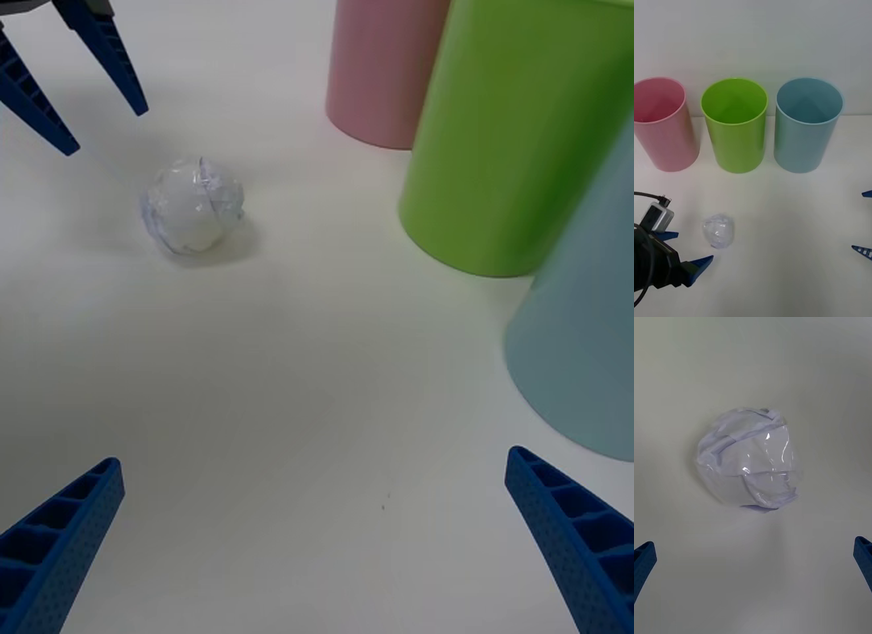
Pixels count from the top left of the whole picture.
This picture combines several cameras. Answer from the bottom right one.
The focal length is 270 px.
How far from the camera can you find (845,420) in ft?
0.913

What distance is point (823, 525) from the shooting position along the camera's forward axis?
24.0 cm

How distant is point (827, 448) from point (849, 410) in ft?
0.185

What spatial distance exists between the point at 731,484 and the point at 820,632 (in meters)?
0.145

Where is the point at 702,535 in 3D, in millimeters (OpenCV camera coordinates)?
(-40, 48, 215)

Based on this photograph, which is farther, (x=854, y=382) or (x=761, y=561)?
(x=854, y=382)

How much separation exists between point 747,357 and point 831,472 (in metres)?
0.147

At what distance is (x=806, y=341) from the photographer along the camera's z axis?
300mm

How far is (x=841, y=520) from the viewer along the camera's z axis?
24.5cm

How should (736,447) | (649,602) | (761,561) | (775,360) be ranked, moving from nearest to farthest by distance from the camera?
(736,447)
(649,602)
(761,561)
(775,360)

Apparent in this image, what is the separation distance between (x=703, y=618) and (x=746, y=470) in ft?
0.386

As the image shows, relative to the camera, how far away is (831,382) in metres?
0.289

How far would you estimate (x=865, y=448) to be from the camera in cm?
27.3

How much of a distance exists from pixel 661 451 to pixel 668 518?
5.8 cm

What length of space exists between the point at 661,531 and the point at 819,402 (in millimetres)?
198

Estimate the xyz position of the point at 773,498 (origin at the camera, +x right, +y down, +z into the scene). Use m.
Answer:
(0.014, 0.016, 0.183)

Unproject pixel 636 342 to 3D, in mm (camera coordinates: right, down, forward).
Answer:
(-112, -129, 254)

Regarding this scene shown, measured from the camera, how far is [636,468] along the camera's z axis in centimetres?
21.8

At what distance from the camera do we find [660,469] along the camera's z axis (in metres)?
0.222

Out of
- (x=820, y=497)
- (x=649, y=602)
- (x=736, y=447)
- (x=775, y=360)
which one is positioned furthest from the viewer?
(x=775, y=360)

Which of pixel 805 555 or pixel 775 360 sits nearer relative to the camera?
pixel 805 555

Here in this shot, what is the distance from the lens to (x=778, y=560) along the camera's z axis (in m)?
0.223

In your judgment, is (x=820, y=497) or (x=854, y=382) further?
(x=854, y=382)
